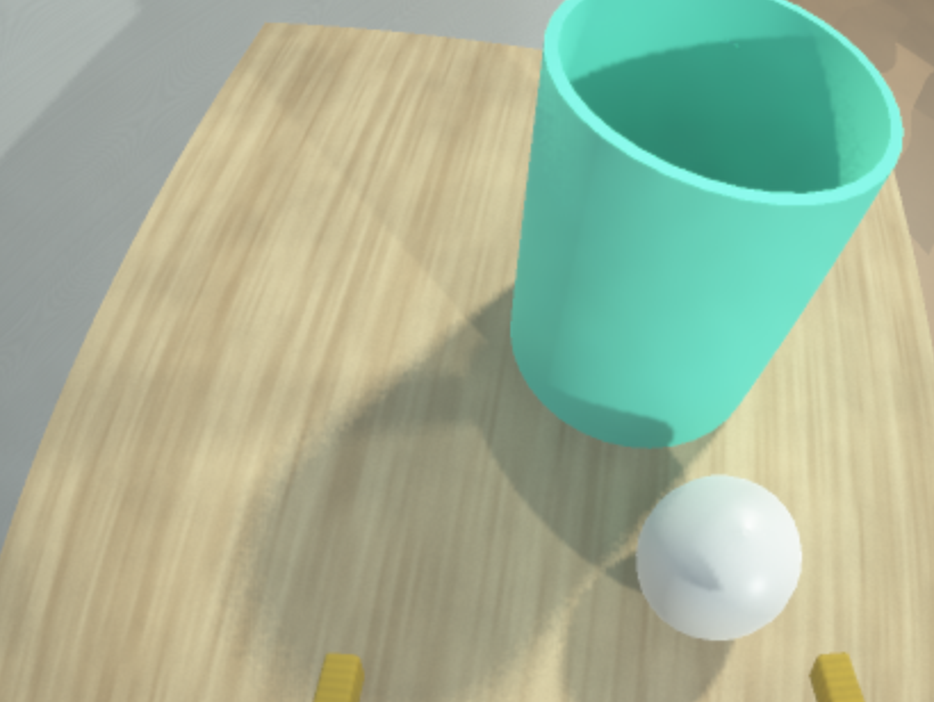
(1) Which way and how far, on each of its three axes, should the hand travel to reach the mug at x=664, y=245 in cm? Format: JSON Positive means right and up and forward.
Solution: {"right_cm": 1.4, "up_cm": 7.1, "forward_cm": 4.7}
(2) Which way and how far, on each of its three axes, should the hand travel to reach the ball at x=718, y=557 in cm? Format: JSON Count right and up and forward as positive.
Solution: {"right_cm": 3.0, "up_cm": 0.2, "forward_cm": 3.0}
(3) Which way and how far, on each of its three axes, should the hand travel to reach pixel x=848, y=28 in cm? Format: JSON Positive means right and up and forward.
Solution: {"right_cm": 15.7, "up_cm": 10.3, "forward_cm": 31.9}
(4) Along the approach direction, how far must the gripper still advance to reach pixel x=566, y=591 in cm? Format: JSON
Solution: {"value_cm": 5.0}
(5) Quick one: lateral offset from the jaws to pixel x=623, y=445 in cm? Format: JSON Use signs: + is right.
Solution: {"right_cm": 1.3}
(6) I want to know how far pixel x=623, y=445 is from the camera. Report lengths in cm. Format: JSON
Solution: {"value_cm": 22.0}
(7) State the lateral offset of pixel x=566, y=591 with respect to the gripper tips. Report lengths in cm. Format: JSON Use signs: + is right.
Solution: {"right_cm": -0.4}
